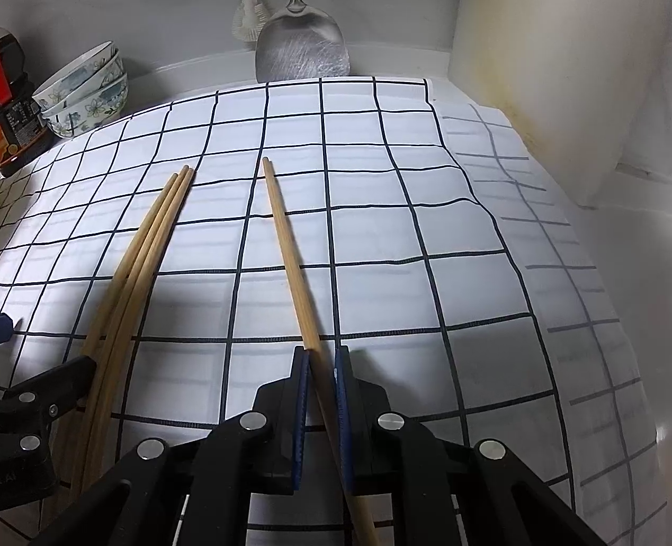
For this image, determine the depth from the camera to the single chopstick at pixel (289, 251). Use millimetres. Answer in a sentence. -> The single chopstick at pixel (289, 251) sits 162 mm from the camera.
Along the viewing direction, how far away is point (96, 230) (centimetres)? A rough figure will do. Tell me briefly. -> Point (96, 230) sits 18 cm from the camera.
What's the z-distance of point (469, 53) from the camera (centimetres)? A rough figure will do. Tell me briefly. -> Measured from the camera, point (469, 53) is 30 cm away.
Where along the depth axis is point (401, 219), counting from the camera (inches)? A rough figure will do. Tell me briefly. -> The depth of point (401, 219) is 7 in.
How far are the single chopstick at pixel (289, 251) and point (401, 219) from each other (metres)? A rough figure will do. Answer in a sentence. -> A string stretched from the single chopstick at pixel (289, 251) to point (401, 219) would measure 0.06 m.
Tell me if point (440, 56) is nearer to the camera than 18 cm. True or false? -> false
